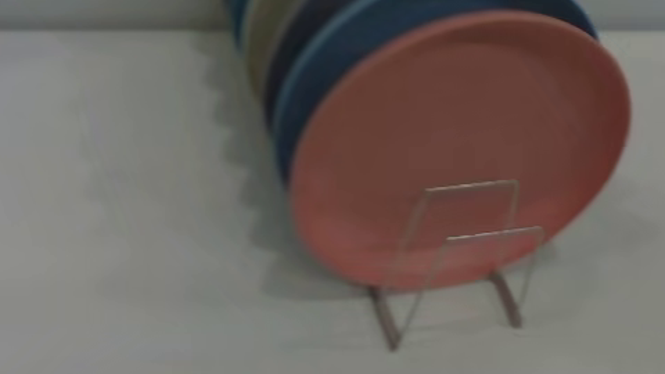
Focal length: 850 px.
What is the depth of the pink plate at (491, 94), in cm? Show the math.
Actual size ≈ 19.6 cm
Edge pixels: (297, 229), (618, 68)
Apparent size = √((618 − 297)² + (229 − 68)²) = 359 px
Distance from the camera = focal length × actual size ÷ apparent size = 850 × 19.6 ÷ 359 = 46.4 cm
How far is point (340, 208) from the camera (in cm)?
49.1
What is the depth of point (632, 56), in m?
0.734
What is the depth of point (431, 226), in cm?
53.2
